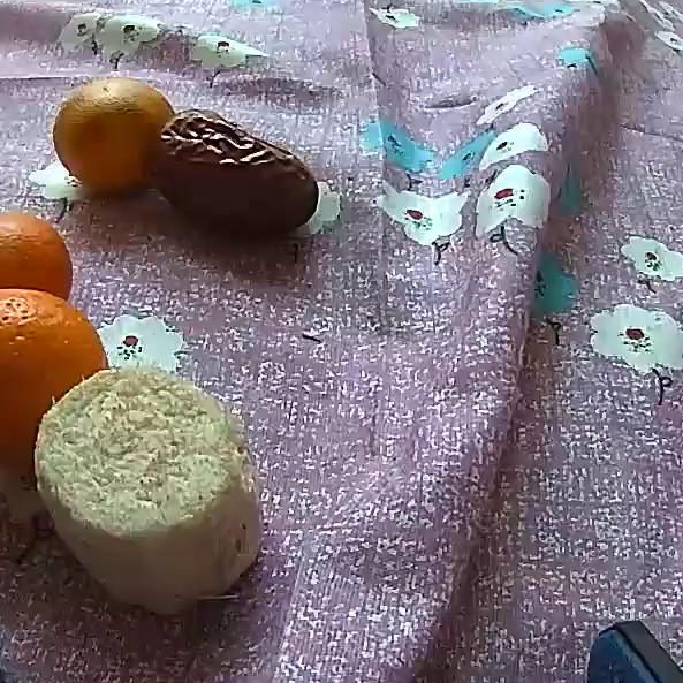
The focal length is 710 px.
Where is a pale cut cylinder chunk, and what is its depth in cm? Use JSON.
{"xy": [146, 491], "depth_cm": 10.0}
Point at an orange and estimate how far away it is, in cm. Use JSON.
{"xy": [0, 356], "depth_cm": 11.1}
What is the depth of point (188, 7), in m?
0.270
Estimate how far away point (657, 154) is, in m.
0.207
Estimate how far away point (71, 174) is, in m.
0.180
